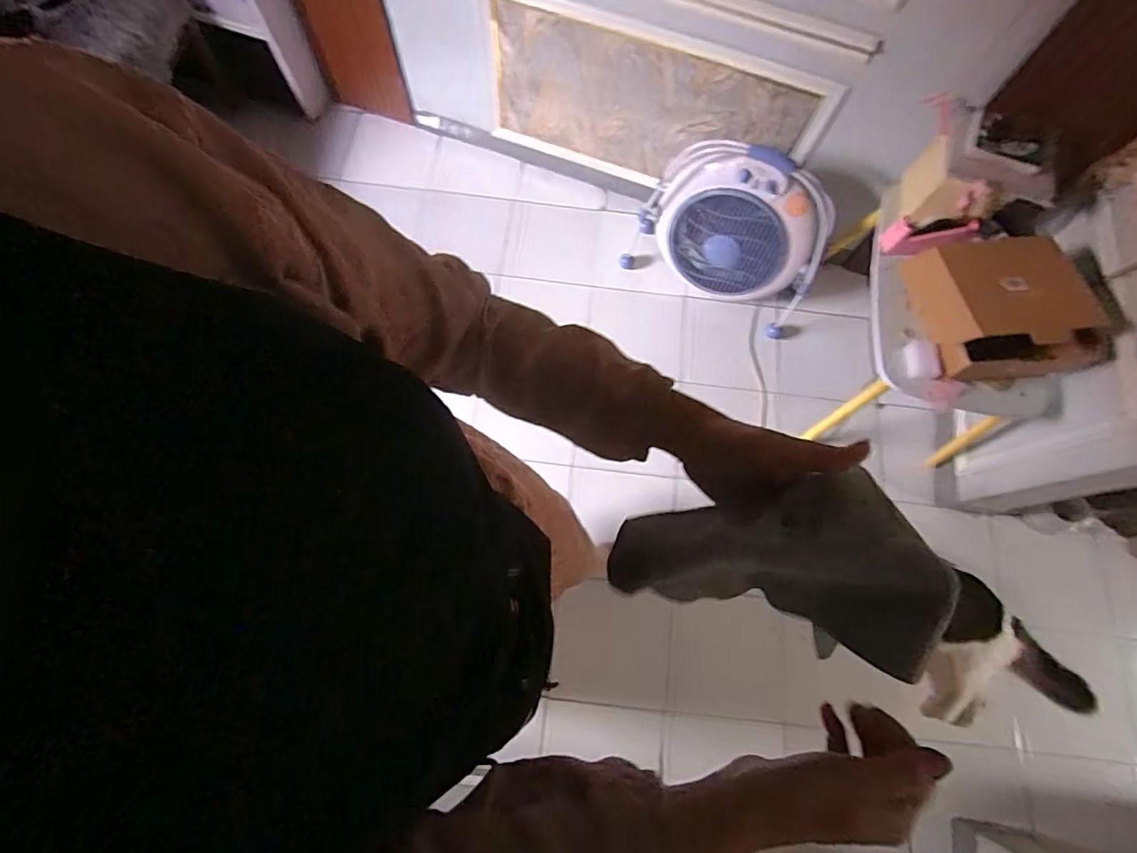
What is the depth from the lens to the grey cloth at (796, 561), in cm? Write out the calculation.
Edges: (623, 522), (947, 628)
True size across the view ≈ 23.8 cm
Size in pixels = √((947 - 623)² + (628 - 522)²) = 341 px
Focal length ≈ 520 px
Depth = focal length × true size / size in pixels = 520 × 23.8 / 341 = 36.3 cm
